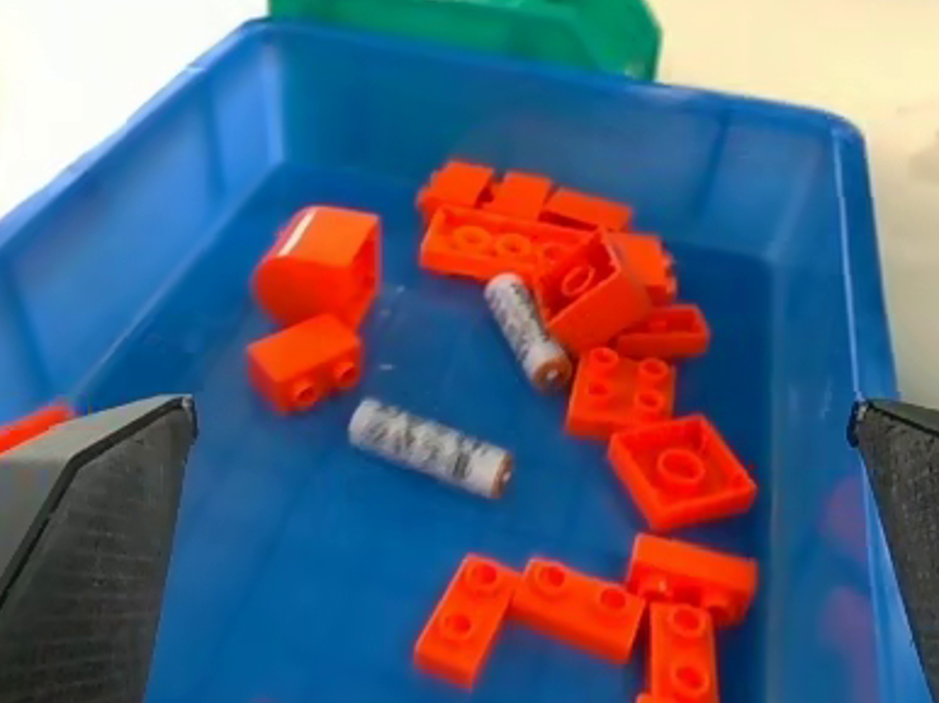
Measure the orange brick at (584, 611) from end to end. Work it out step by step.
Real size ≈ 3.0 cm
Edge pixels: (517, 586), (635, 631)
Size in pixels = √((635 - 517)² + (631 - 586)²) = 126 px
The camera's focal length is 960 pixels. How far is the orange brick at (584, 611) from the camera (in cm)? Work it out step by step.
Distance from the camera = focal length · real size / size in pixels = 960 · 3.0 / 126 = 22.9 cm
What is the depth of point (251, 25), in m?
0.366
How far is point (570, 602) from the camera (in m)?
0.229
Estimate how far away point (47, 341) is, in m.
0.265
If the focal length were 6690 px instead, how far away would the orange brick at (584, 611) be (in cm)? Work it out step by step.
Distance from the camera = focal length · real size / size in pixels = 6690 · 3.0 / 126 = 159.3 cm
